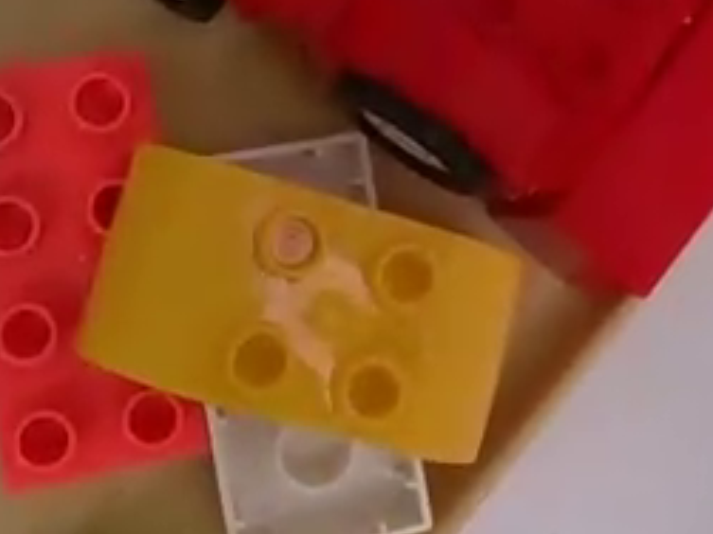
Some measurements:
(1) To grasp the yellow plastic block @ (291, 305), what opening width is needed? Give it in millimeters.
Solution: 30 mm
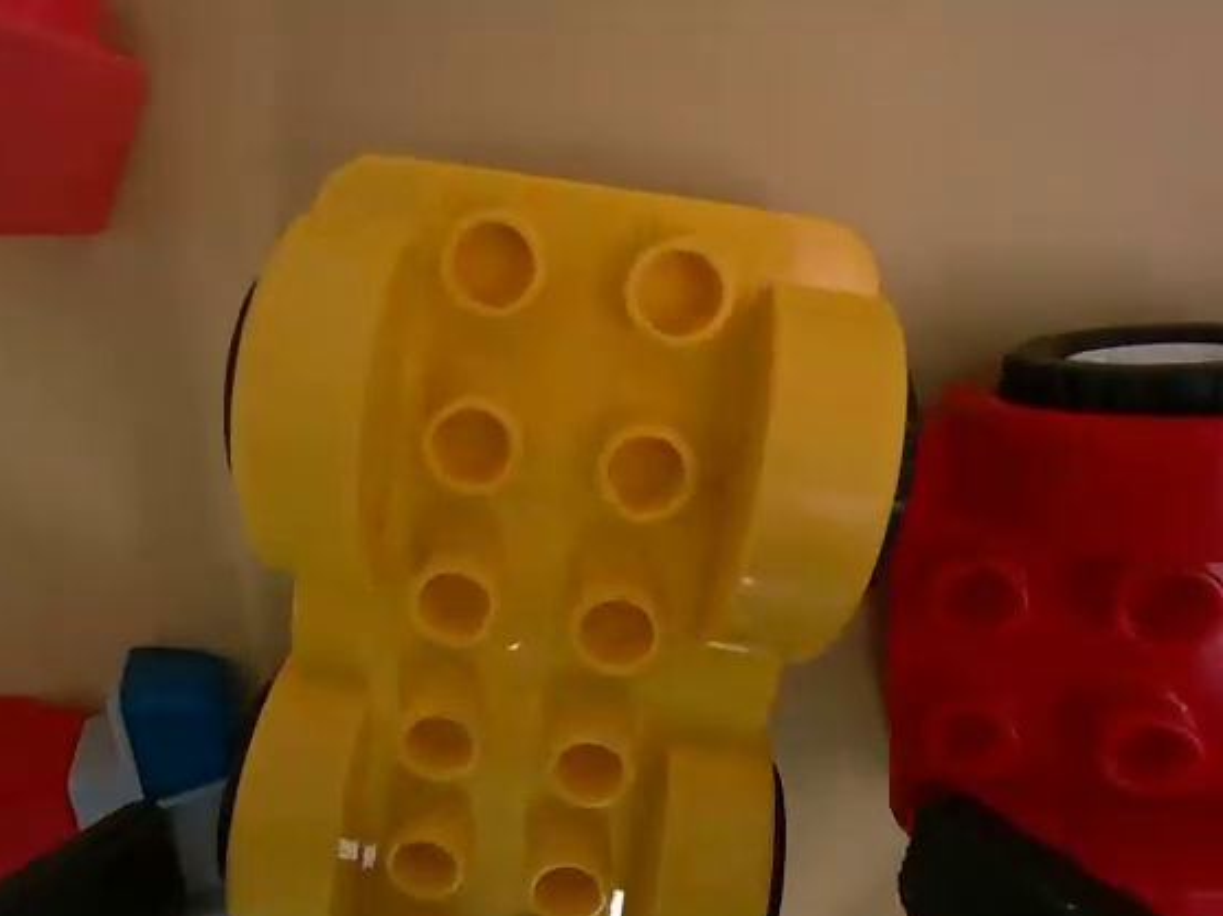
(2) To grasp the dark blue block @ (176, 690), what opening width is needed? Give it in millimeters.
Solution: 13 mm
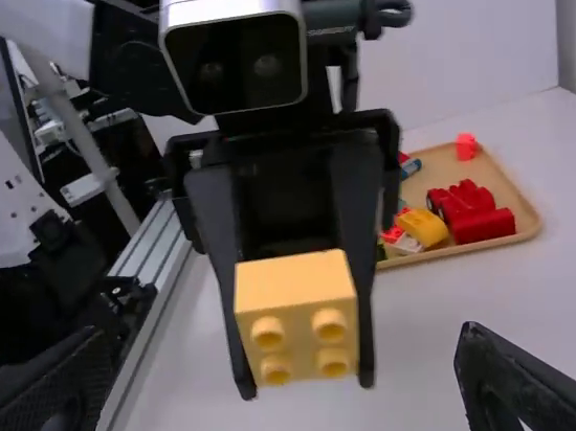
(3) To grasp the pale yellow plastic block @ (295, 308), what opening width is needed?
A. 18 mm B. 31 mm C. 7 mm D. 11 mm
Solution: B
